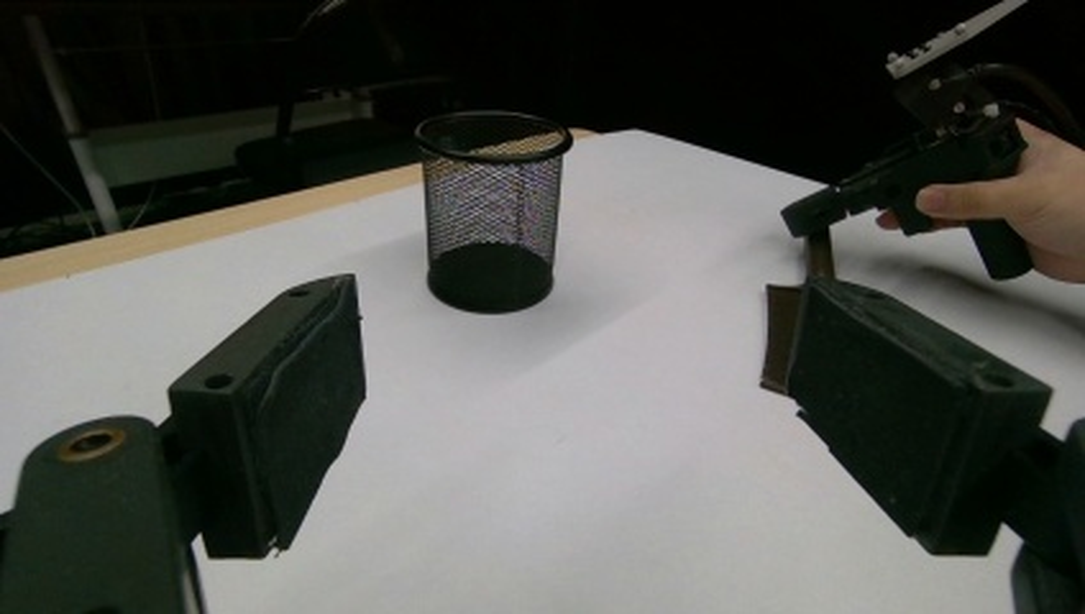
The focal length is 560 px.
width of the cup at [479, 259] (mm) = 75
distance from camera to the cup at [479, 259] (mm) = 320
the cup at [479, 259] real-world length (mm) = 127
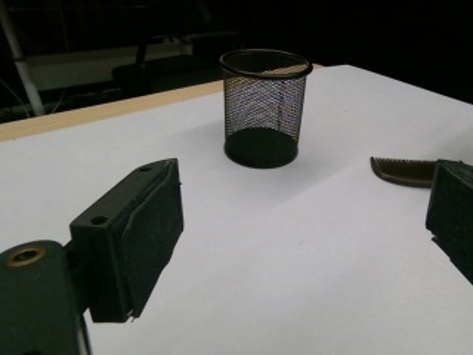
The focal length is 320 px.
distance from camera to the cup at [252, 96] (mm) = 291
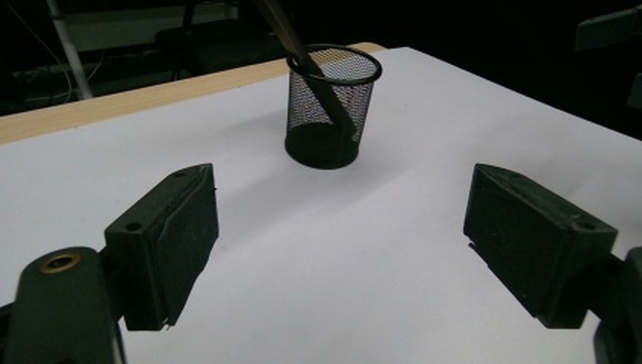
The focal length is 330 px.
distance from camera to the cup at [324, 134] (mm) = 316
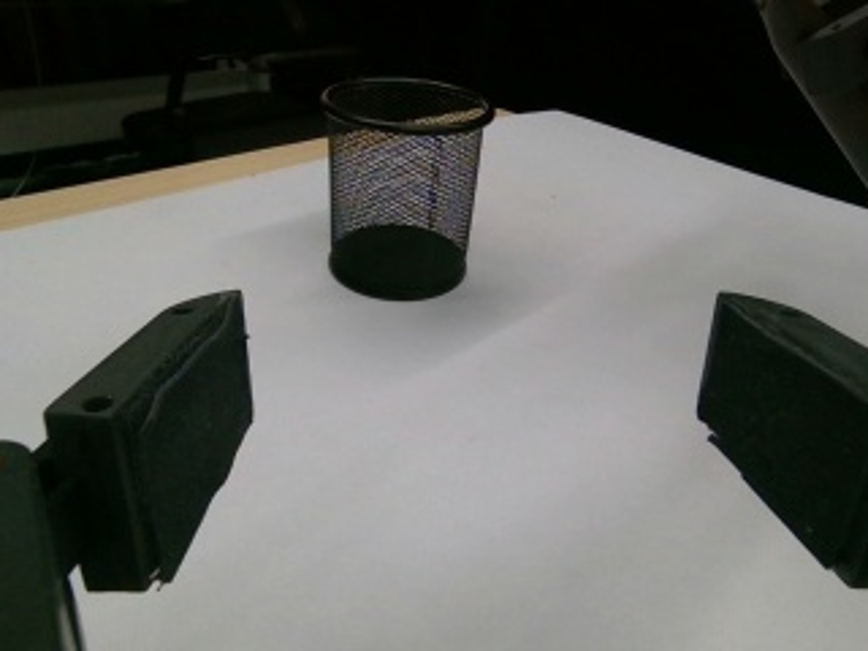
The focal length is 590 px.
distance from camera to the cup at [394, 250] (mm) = 314
